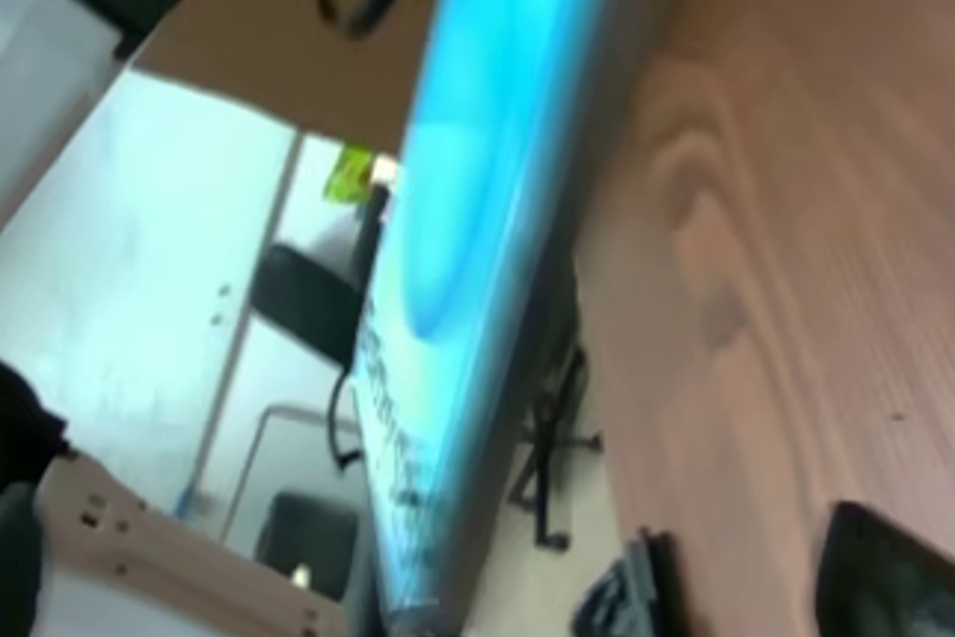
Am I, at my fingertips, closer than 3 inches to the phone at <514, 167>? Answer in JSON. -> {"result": true}
